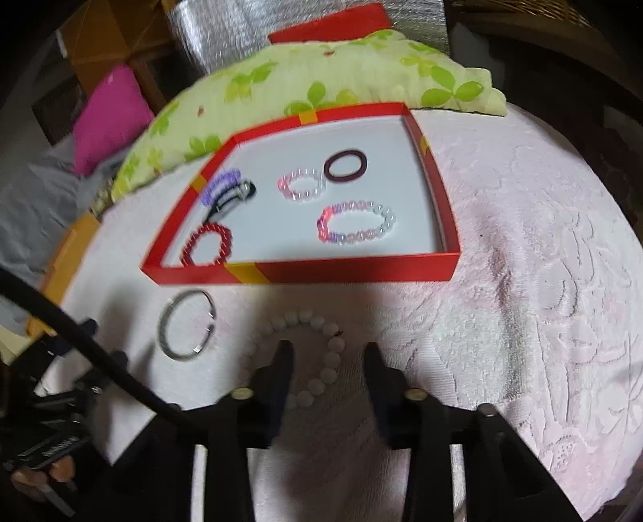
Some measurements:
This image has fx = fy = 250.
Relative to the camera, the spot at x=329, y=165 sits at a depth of 23.4 cm.
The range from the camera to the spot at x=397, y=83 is 27.4 cm.
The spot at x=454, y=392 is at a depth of 11.4 cm.
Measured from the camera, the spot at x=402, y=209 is 18.7 cm away.
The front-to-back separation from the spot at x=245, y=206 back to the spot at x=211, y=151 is 14.7 cm.
